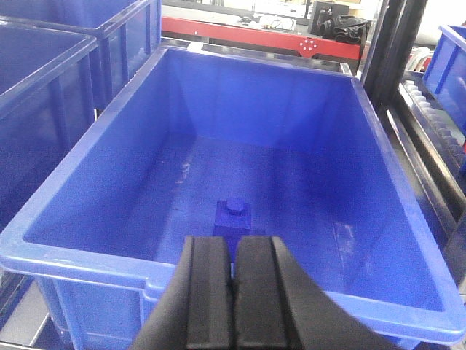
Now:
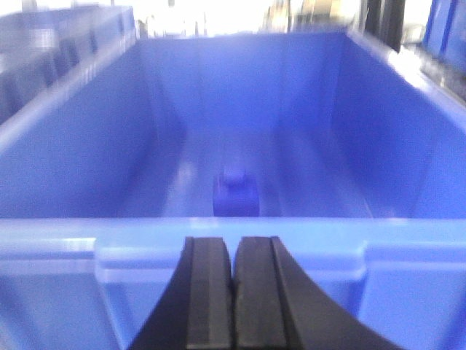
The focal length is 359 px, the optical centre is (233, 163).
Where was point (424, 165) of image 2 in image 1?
[380, 228]
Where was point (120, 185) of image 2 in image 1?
[137, 184]
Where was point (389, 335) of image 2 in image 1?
out of view
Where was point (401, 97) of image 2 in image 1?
[377, 166]
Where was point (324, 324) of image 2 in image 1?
on the gripper
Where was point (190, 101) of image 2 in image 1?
[204, 111]
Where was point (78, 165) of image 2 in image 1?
[112, 174]
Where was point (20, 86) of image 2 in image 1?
[62, 82]
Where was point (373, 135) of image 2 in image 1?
[352, 182]
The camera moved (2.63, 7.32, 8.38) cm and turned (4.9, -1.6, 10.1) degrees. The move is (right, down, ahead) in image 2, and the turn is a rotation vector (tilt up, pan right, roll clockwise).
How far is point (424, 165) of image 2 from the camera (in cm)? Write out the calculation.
In image 1: (380, 228)
Lens distortion: small
Corrected for the turn = (380, 228) rotated by (-4.9, 1.6, -10.1) degrees = (407, 232)
Shift in y = 232 - 165 = 67 px
Pixels from centre = 232 - 163 = 69 px
Depth = (focal length * move down - pixels from centre * move ahead) / shift = (359 * 7.32 - 69 * 8.38) / 67 = (2627.88 - 578.22) / 67 = 2049.66 / 67 = 30.6 cm
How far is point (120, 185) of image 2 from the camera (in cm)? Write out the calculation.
In image 1: (137, 184)
Lens distortion: small
Corrected for the turn = (137, 184) rotated by (-4.9, 1.6, -10.1) degrees = (155, 230)
Shift in y = 230 - 185 = 45 px
Pixels from centre = 230 - 163 = 67 px
Depth = (focal length * move down - pixels from centre * move ahead) / shift = (359 * 7.32 - 67 * 8.38) / 45 = (2627.88 - 561.46) / 45 = 2066.42 / 45 = 45.9 cm
